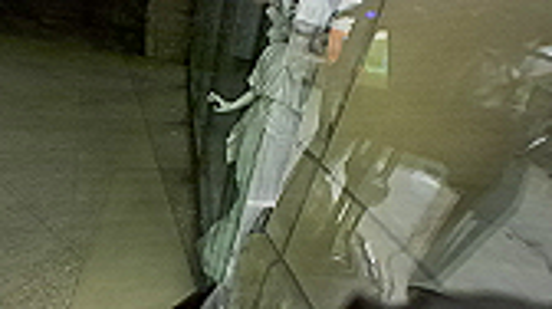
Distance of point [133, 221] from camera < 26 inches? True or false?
false
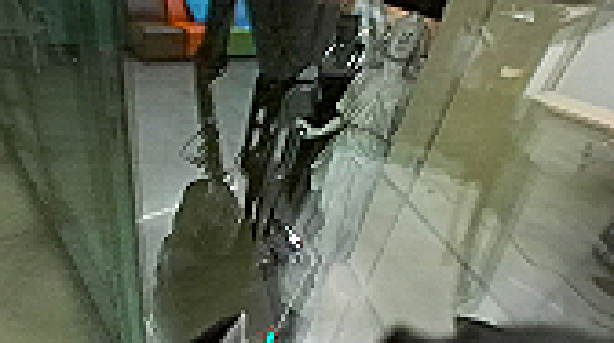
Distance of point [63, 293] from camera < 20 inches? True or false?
false
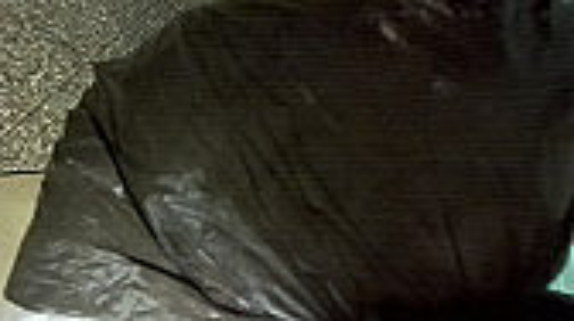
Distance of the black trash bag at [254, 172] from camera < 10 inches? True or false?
true
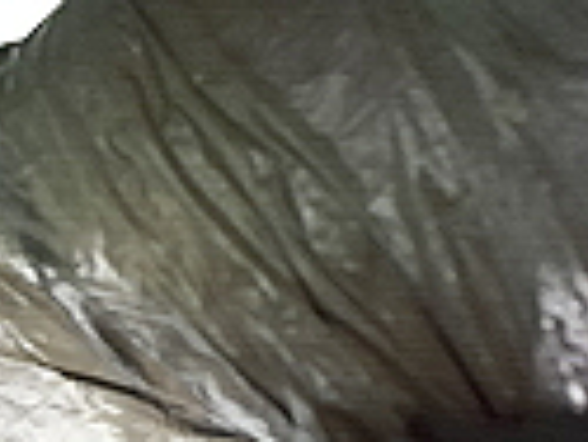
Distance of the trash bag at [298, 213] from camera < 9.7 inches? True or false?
true
